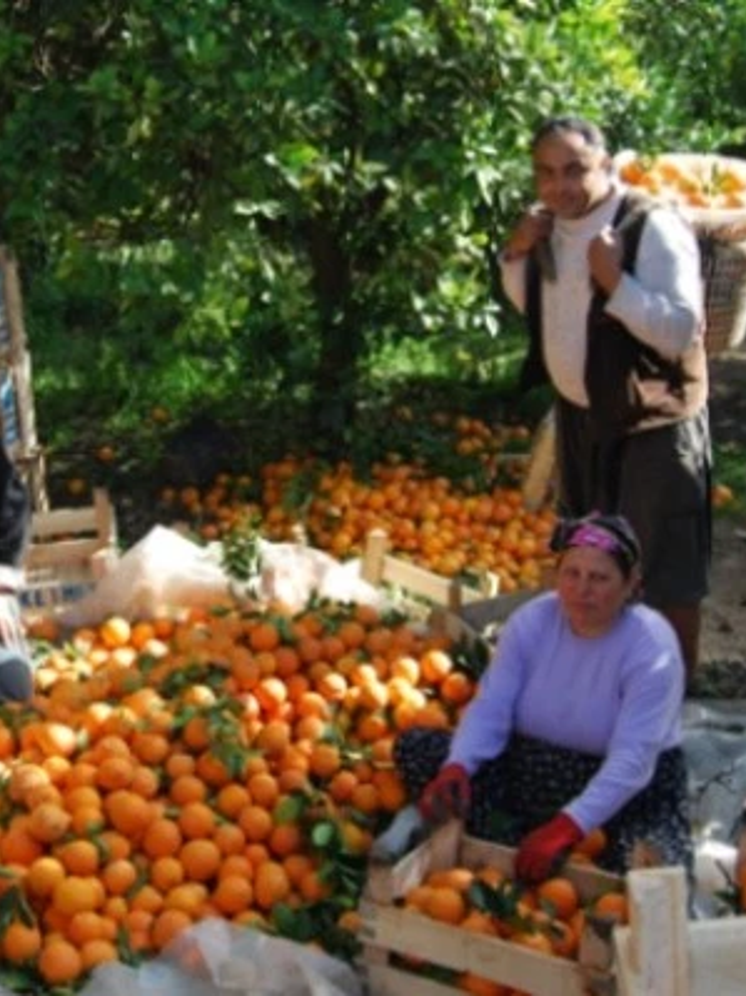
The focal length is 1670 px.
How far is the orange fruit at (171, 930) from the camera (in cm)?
357.4
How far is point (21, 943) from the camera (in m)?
3.557
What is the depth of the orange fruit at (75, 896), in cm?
360.5
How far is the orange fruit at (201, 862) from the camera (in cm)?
377.9
